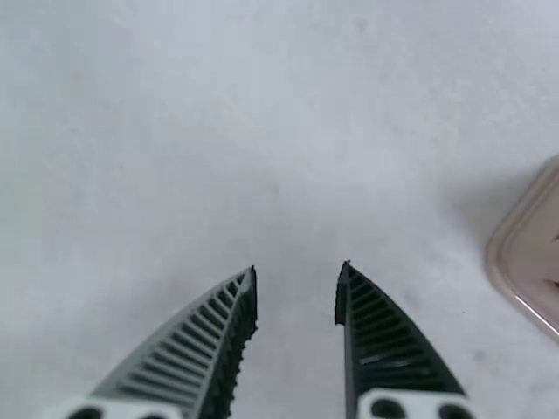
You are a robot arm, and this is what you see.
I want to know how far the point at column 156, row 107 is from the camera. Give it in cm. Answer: 17.1cm
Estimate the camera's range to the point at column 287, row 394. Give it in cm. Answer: 16.0cm
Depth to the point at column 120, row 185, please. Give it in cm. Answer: 16.7cm
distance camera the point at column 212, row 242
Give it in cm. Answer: 16.5cm
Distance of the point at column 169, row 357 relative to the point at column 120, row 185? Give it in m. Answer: 0.098m
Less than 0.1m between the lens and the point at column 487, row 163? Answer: No
